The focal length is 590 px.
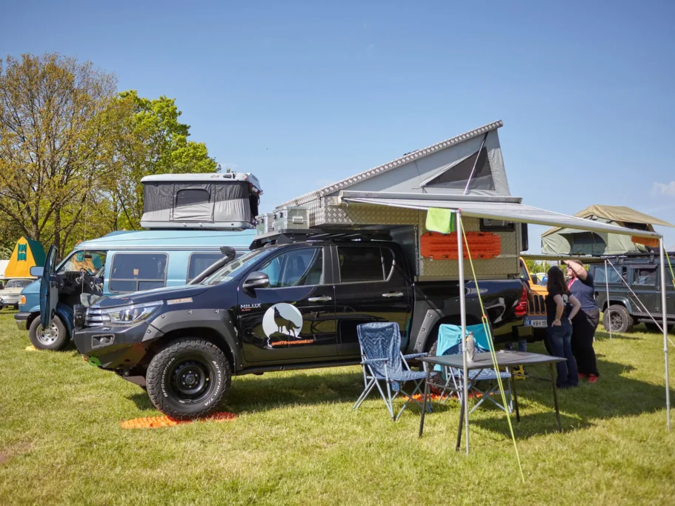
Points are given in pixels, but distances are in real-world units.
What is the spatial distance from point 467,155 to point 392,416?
3.35 metres

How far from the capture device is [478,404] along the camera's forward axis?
5.40 m

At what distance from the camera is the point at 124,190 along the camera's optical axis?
25401mm

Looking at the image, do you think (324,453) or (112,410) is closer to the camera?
(324,453)

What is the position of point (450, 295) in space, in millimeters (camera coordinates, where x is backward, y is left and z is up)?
(-7114, -1351, -515)

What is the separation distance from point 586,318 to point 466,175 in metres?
2.50

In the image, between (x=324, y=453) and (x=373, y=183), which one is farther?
(x=373, y=183)

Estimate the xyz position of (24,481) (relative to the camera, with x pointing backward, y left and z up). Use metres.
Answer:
(-4.41, 2.33, -1.70)

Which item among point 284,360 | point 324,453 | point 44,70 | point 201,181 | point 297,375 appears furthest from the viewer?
point 44,70

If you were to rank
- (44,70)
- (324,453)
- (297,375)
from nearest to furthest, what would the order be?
(324,453) → (297,375) → (44,70)

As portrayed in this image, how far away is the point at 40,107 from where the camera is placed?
73.9 ft

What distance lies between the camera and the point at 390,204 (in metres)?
6.10

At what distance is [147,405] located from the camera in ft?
22.3

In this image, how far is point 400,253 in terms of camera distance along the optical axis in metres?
7.22

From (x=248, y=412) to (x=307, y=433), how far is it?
3.54 feet

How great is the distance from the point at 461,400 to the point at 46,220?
73.3 ft

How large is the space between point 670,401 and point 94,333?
20.6ft

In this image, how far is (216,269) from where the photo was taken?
758cm

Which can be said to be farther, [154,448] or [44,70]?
[44,70]

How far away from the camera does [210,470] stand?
4.62m

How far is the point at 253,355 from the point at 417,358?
1800 mm

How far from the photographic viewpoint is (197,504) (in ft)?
13.1

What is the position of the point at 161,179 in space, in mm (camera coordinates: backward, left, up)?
(-12631, 3739, 1563)
